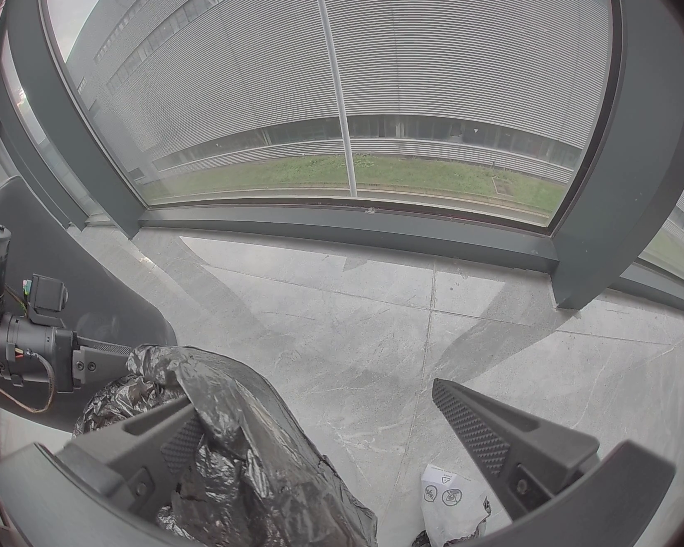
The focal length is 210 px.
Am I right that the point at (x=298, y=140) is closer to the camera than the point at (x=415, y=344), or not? No
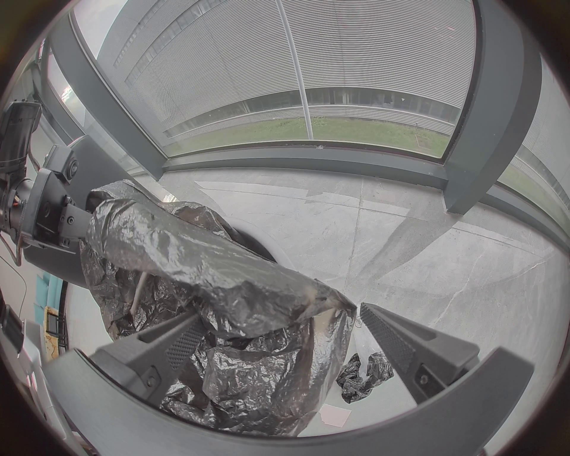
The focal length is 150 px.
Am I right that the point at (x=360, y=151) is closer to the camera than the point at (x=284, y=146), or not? Yes
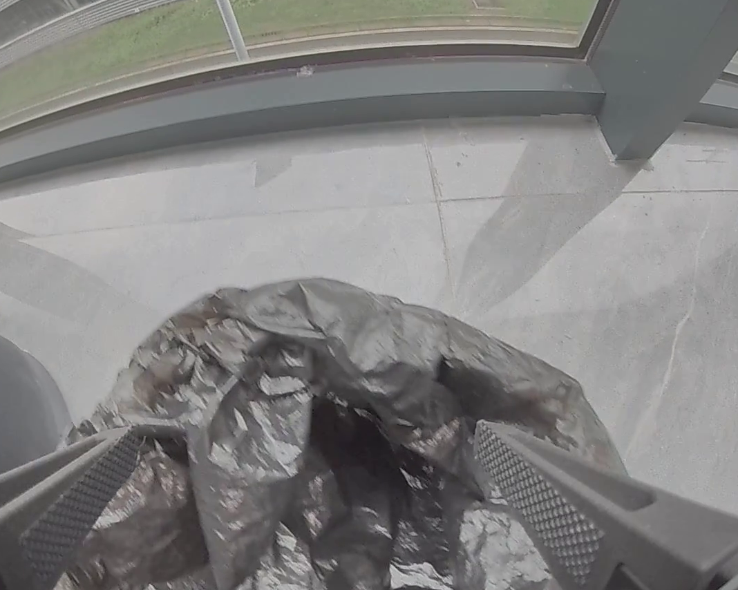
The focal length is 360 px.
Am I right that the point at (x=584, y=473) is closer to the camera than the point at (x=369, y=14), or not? Yes
